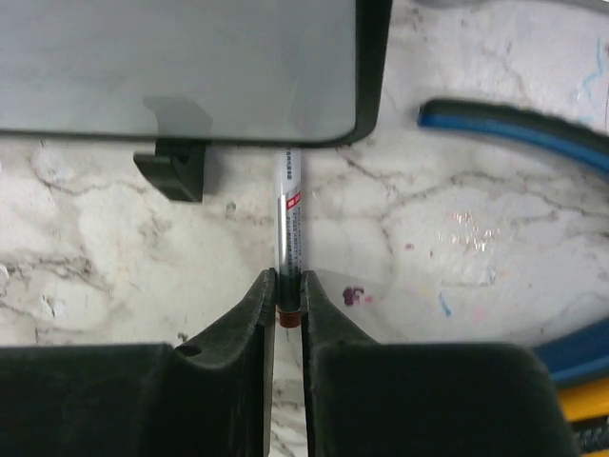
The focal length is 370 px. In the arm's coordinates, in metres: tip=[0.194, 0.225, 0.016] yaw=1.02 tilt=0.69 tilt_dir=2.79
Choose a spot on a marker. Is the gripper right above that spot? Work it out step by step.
Marker: pixel (288, 252)
Where the gripper would land: (292, 280)
Gap right in the image ≈ 0.000 m
Gap up in the image ≈ 0.013 m
Image right, in the arm's axes = (cos(yaw), sin(yaw)) = (cos(1.02), sin(1.02)) = (0.523, 0.852)
Image up, in the arm's axes = (-sin(yaw), cos(yaw)) = (-0.852, 0.523)
Move = gap right × image right + gap up × image up = 0.000 × (0.523, 0.852) + 0.013 × (-0.852, 0.523) = (-0.011, 0.007) m
Goal = tip + move = (0.194, 0.225) + (-0.011, 0.007) = (0.183, 0.232) m
Length of the move = √((-0.011)² + 0.007²) = 0.013 m
Lined up (within 0.02 m)? 0.013 < 0.02, so yes
